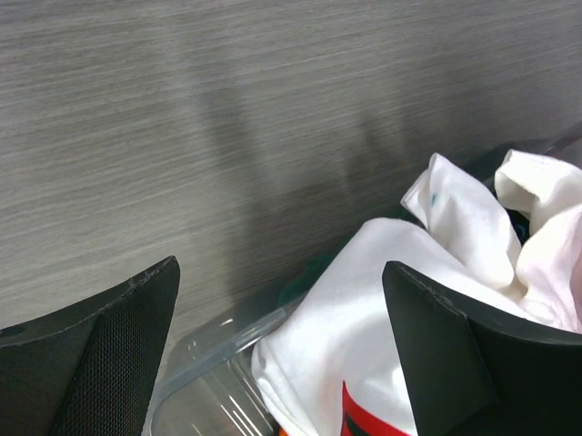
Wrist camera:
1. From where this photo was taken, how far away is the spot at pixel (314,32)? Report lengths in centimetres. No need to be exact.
It's about 26 centimetres away.
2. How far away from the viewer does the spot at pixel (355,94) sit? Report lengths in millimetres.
It's roughly 288 millimetres from the lens.
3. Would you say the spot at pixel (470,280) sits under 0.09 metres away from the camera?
Nope.
